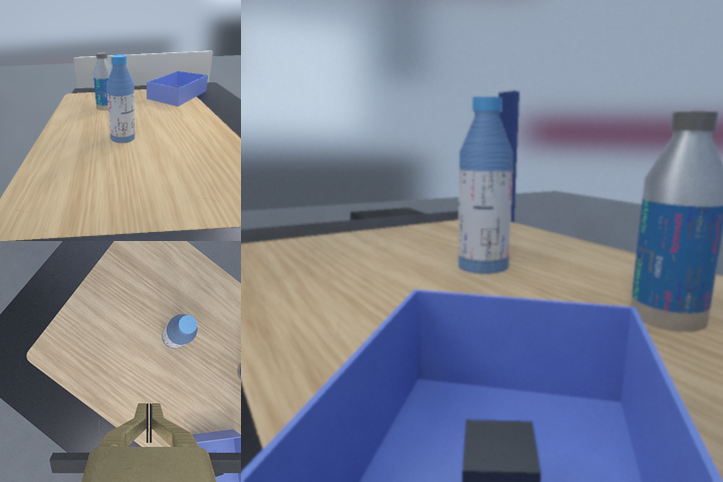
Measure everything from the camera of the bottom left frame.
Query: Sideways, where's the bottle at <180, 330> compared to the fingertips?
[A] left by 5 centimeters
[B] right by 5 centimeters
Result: [B] right by 5 centimeters
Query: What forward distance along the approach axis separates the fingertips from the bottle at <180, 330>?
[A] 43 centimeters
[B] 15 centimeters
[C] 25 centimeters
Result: [C] 25 centimeters
